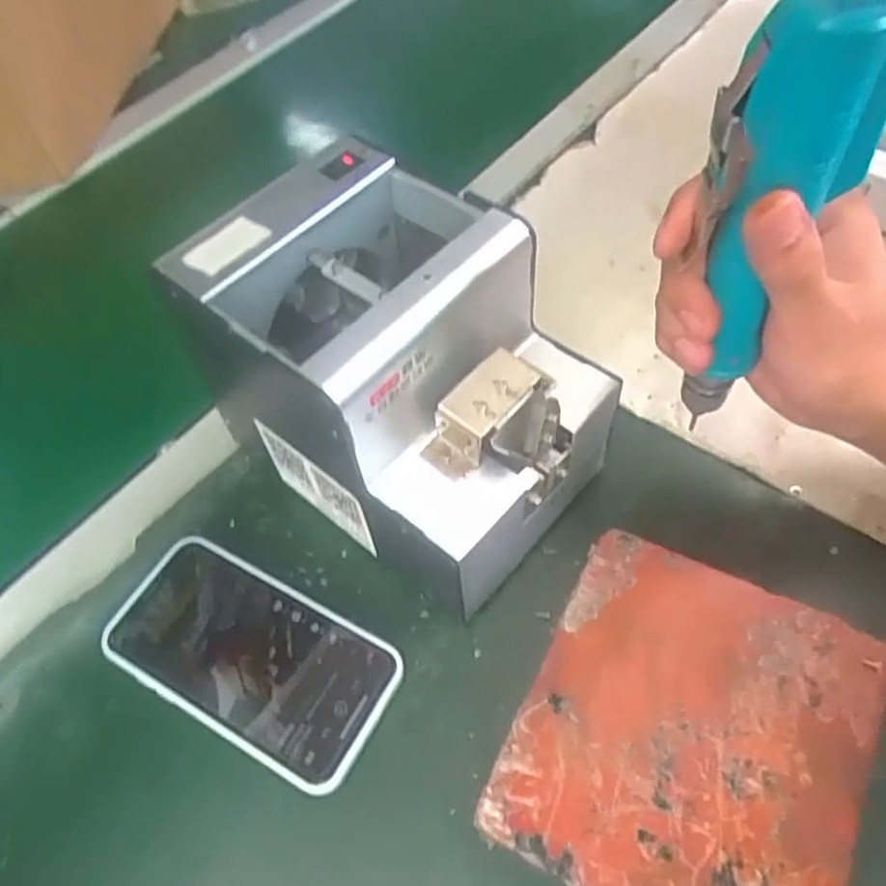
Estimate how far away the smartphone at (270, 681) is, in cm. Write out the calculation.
Opposite edges: (139, 584), (369, 738)
Physical size across the view ≈ 13.9 cm
Apparent size = √((369 − 139)² + (738 − 584)²) = 277 px
Focal length ≈ 720 px
Distance = focal length × physical size ÷ apparent size = 720 × 13.9 ÷ 277 = 36.1 cm
